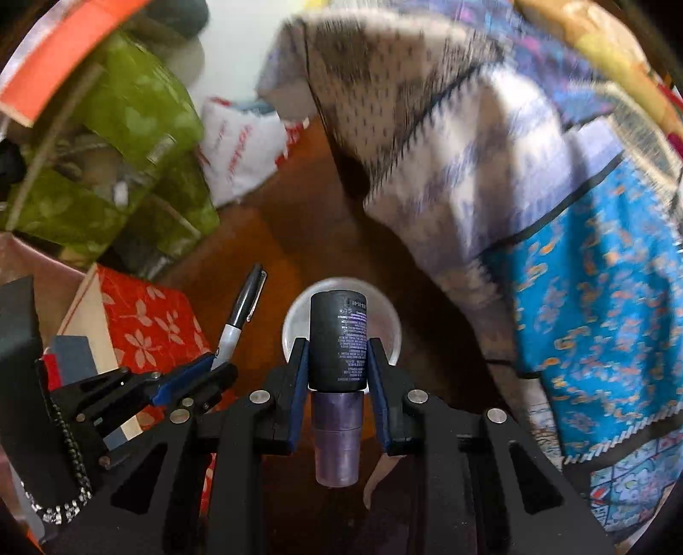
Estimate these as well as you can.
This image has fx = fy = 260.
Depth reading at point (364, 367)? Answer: About 10.5 centimetres.
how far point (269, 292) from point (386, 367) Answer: About 58.4 centimetres.
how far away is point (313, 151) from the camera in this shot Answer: About 73.6 centimetres.
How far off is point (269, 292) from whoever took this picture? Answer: About 64.7 centimetres.
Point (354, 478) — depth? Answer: About 9.4 centimetres.
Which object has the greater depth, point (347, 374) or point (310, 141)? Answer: Point (310, 141).
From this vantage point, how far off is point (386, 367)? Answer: About 9.2 centimetres.
